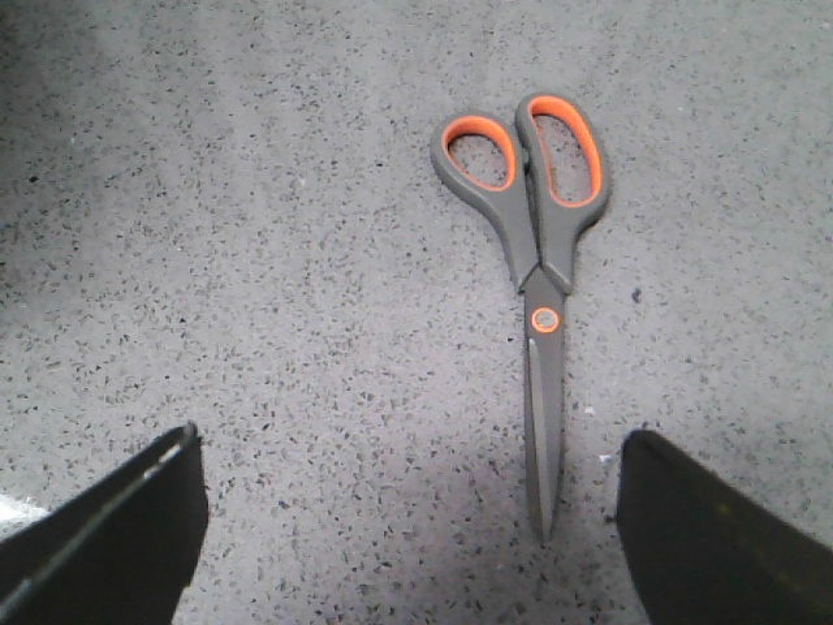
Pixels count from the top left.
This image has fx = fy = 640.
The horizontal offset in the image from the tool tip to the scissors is 5.2 cm to the right.
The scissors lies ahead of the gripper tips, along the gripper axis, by 16.7 cm.
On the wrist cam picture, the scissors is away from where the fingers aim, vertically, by 0.4 cm up.
